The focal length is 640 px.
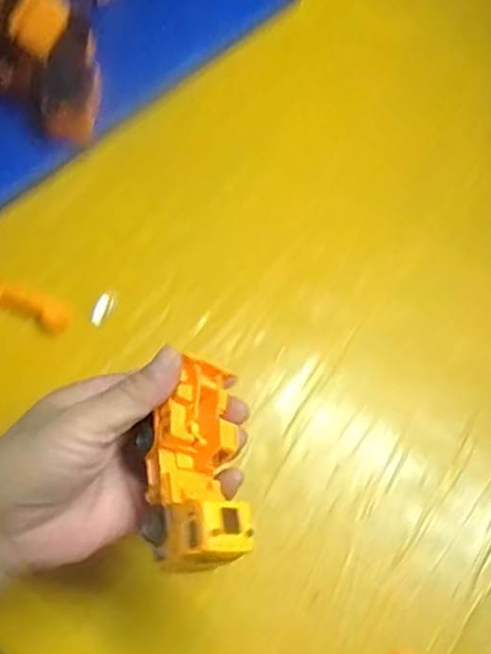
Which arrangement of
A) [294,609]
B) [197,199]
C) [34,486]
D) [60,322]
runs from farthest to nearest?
1. [197,199]
2. [60,322]
3. [294,609]
4. [34,486]

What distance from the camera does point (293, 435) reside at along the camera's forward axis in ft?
1.412

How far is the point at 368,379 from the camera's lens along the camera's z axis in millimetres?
449

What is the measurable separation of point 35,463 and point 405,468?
24.0 centimetres

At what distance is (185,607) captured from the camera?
1.246 feet

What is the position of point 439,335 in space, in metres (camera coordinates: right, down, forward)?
(0.141, 0.007, 0.470)

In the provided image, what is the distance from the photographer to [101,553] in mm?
391

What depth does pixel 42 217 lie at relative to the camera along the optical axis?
1.627 feet

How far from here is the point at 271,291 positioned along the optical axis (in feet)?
1.588

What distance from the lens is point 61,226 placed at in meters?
0.494

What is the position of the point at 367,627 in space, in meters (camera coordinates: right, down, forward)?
(0.073, 0.179, 0.379)

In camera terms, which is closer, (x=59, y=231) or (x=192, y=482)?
(x=192, y=482)

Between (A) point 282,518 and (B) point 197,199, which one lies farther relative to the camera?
(B) point 197,199

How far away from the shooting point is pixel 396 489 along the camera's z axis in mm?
417

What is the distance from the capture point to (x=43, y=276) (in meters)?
0.468

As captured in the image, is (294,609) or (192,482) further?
(294,609)

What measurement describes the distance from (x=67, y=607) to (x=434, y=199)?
1.311 ft

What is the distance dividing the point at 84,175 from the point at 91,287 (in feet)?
0.348

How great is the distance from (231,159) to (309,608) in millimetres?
343

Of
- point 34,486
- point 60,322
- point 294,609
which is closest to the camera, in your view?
point 34,486

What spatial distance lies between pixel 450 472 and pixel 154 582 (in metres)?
0.203

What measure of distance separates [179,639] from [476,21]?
0.589 metres

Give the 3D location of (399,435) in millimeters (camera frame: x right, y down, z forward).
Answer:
(103, 73, 431)
